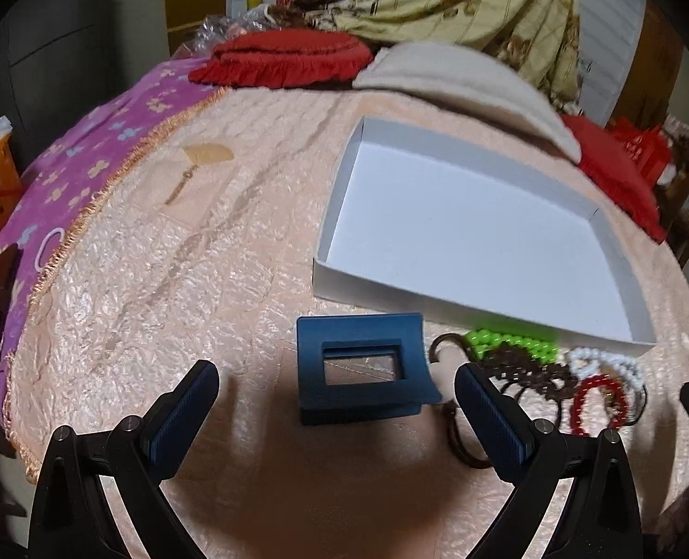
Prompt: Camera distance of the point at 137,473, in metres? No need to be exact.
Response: 0.04 metres

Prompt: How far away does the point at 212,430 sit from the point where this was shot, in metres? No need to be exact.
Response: 0.11 metres

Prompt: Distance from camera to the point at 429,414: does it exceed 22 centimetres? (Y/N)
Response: N

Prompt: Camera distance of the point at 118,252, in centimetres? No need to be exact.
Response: 17 centimetres

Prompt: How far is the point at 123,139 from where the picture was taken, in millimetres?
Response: 283 millimetres

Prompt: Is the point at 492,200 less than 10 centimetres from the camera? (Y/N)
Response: N

